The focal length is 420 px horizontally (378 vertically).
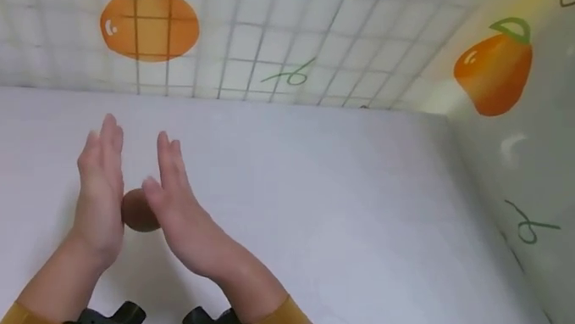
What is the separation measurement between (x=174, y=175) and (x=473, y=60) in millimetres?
601

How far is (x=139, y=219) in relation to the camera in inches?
17.82

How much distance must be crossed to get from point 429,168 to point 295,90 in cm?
29.9

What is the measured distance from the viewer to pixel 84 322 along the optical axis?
1.269 ft

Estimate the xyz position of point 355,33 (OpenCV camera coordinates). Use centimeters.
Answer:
(11.1, -23.6, 69.4)

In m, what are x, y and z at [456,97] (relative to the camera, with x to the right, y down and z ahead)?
(0.320, -0.140, 0.845)

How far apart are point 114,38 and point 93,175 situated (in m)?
0.373

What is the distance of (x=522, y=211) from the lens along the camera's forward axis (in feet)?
2.337

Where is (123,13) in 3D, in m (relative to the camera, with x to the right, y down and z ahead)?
(-0.251, -0.251, 0.597)

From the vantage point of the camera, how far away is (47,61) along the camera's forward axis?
2.213 feet

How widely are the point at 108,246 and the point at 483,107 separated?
0.674m

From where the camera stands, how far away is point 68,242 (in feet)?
1.244

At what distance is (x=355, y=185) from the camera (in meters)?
0.746

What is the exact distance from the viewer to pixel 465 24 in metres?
0.700

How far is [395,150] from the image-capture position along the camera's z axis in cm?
83.7

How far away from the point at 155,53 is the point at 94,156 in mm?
377

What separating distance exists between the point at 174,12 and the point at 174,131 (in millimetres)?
228

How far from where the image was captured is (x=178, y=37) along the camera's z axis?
2.166 feet
